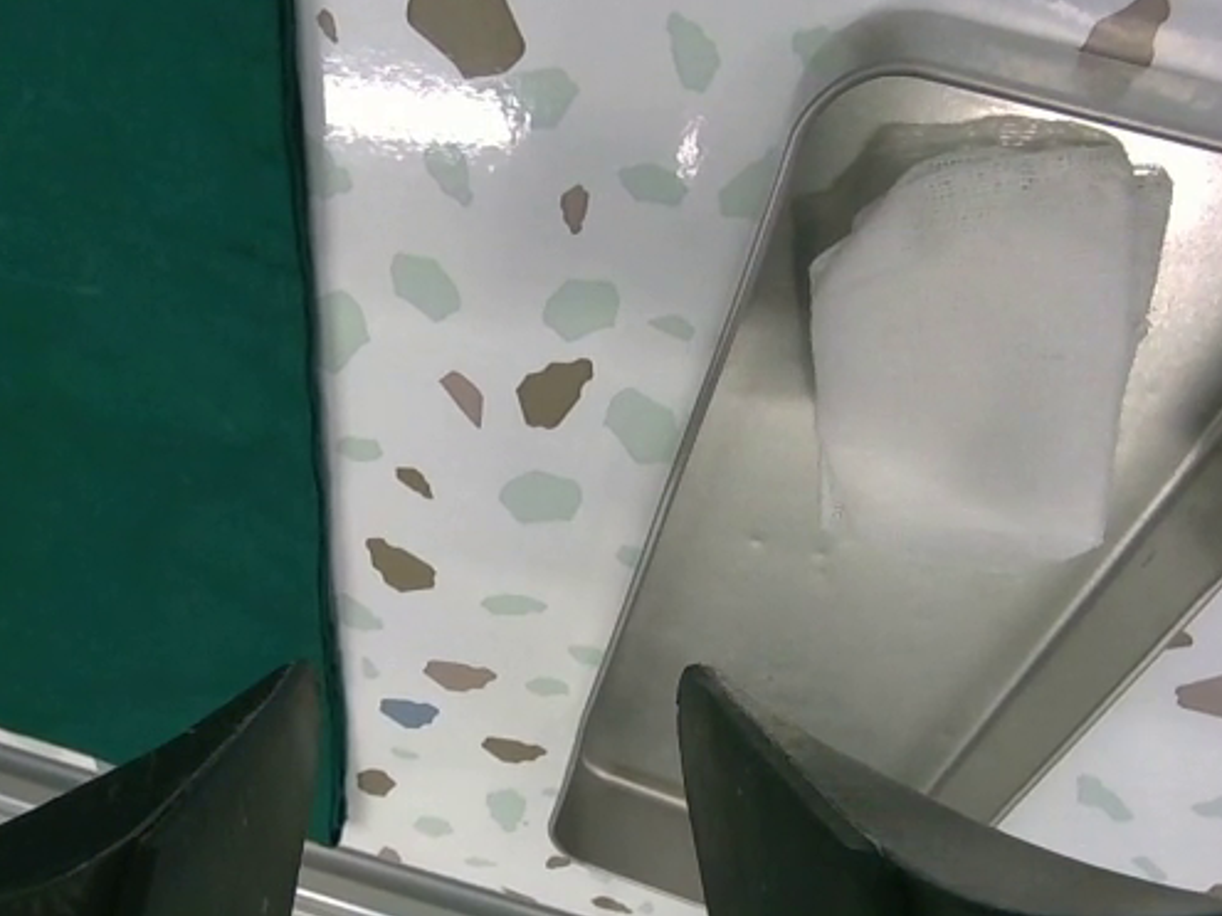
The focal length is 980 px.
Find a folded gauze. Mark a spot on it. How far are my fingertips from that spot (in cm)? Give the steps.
Where the fingertips would meet: pixel (496, 683), depth ≈ 14.9 cm
Folded gauze: pixel (981, 354), depth ≈ 15.7 cm
Forward = object depth - fingertip depth = 15.7 - 14.9 = 0.8 cm
Right of the fingertips ≈ 7.9 cm
Down from the fingertips ≈ -5.2 cm
Distance = sqrt(forward^2 + right^2 + down^2) = sqrt(0.8^2 + 7.9^2 + (-5.2)^2) = 9.5 cm
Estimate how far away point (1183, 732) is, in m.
0.208
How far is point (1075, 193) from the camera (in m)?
0.143
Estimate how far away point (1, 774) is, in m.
0.397
